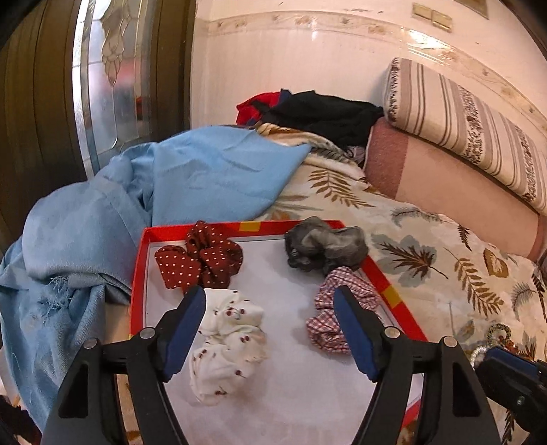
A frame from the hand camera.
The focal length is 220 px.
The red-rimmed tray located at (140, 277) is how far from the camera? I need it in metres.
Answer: It's roughly 0.175 metres from the lens.
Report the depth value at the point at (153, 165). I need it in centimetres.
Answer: Roughly 36.3 centimetres from the viewpoint.
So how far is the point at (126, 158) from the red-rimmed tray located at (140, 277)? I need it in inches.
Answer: About 14.9 inches.
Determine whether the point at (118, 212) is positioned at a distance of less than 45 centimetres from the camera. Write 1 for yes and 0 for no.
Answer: 1
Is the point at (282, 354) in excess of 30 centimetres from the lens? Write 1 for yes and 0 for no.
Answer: 0
